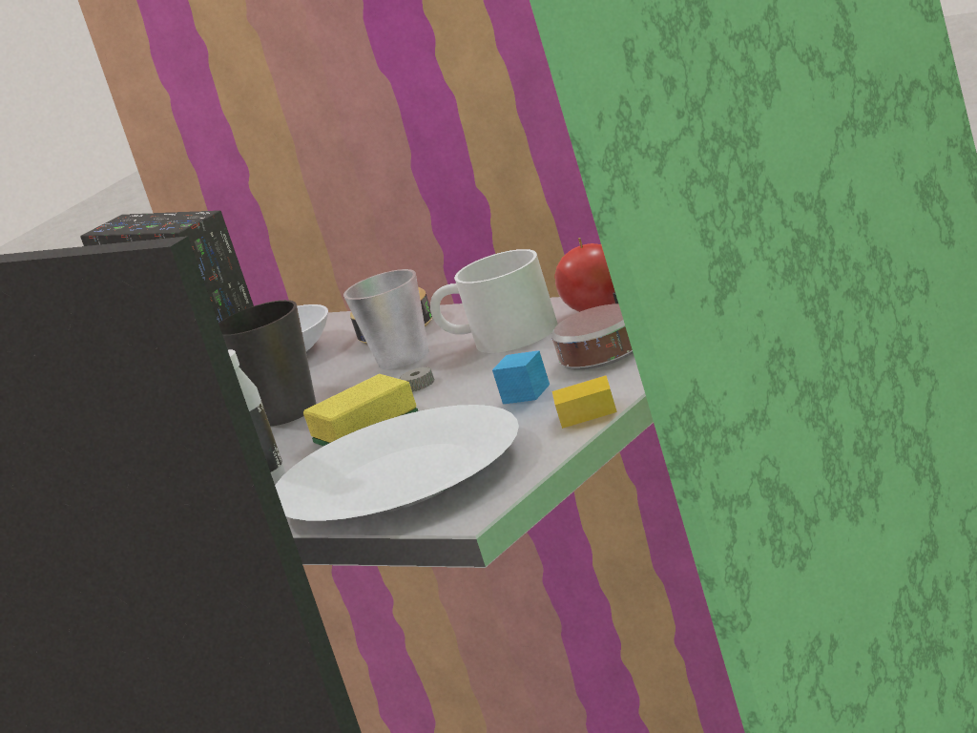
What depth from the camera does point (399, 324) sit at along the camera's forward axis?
99.60 inches

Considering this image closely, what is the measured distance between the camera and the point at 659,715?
3.191 metres

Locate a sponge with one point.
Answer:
(360, 408)

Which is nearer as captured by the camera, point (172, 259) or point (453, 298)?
point (172, 259)

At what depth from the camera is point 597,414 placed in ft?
7.351

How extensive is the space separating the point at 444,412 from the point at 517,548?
907mm

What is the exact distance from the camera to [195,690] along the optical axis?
198.8 centimetres

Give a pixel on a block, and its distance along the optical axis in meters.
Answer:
[584, 402], 2.236 meters

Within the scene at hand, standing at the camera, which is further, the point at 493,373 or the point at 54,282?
the point at 493,373

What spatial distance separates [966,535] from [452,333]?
590 mm

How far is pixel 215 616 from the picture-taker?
1.934 metres

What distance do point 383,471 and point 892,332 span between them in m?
0.477

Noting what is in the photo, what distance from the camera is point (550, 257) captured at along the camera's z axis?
9.733 ft

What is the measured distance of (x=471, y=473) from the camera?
7.037ft

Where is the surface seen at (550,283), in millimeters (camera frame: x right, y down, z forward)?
(75, -99, 2984)

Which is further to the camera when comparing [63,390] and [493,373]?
[493,373]

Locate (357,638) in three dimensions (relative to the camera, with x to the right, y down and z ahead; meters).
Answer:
(-0.182, 0.379, 3.457)

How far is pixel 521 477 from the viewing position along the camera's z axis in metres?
2.159

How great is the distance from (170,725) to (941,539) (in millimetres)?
695
